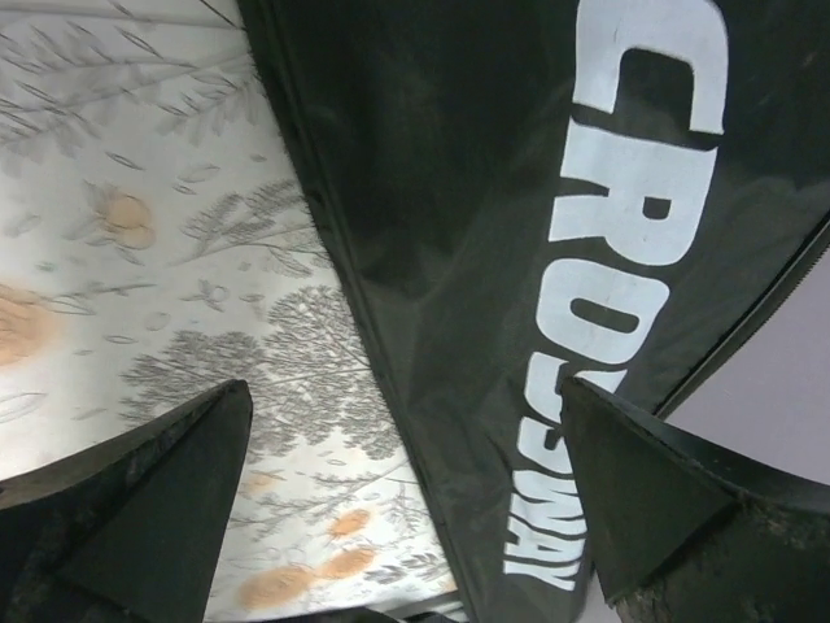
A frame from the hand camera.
With the gripper as reference, the zipper @ (808, 256) sits to the right.
The estimated depth of the bag @ (586, 165) from the camera is 16.3 cm.
In this image, the bag @ (586, 165) sits on the gripper's right.
